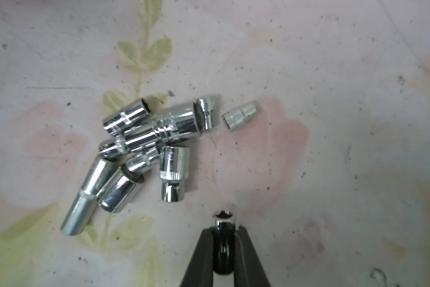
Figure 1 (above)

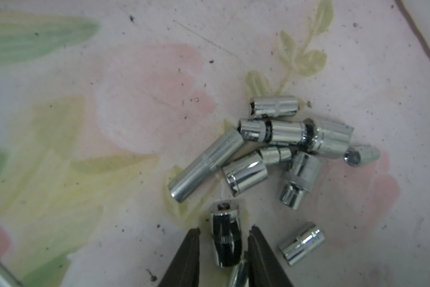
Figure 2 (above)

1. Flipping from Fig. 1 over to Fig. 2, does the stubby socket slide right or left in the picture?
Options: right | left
right
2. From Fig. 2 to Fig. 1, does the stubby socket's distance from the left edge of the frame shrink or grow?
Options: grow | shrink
shrink
